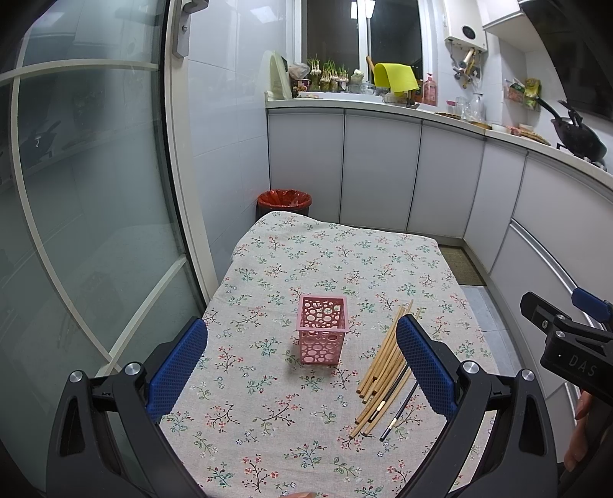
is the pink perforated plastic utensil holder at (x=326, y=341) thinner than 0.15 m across Yes
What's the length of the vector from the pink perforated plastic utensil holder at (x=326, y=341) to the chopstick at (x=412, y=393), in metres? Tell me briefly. Close to 0.180 m.
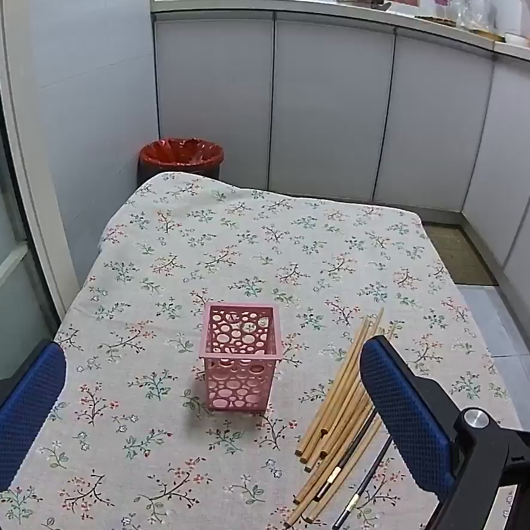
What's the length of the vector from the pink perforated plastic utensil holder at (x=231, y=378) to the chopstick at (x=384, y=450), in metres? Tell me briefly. Close to 0.192 m.
